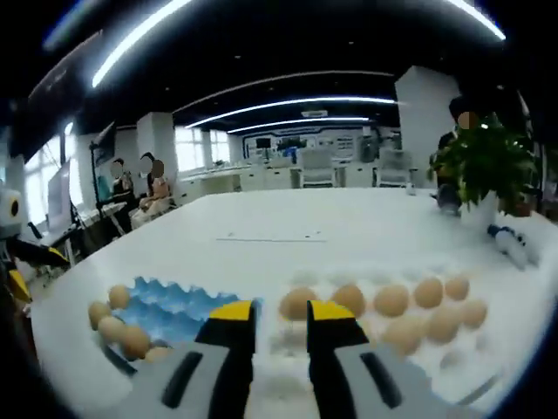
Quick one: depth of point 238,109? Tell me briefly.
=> I'd estimate 14.3 feet.
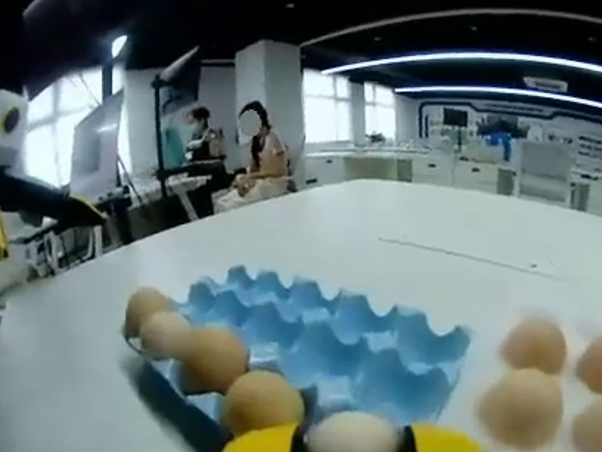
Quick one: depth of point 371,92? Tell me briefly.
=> I'd estimate 20.5 feet.
